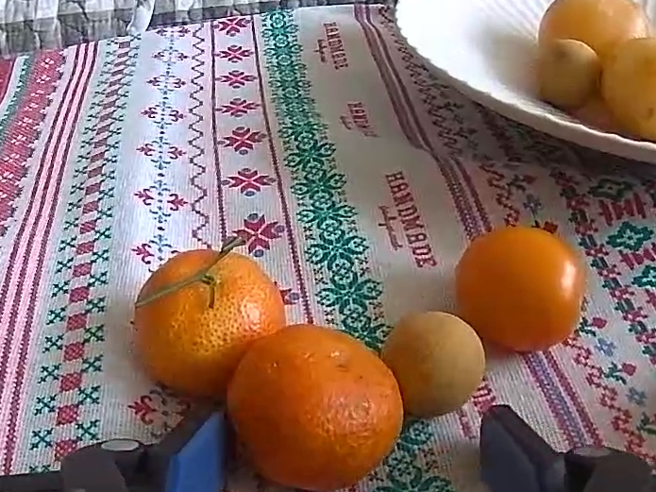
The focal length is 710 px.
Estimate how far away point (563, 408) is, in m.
0.172
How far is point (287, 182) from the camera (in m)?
0.249
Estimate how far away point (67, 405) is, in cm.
16.7
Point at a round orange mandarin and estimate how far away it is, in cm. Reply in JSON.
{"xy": [314, 407], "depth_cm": 14.2}
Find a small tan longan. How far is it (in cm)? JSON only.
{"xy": [435, 364], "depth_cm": 16.3}
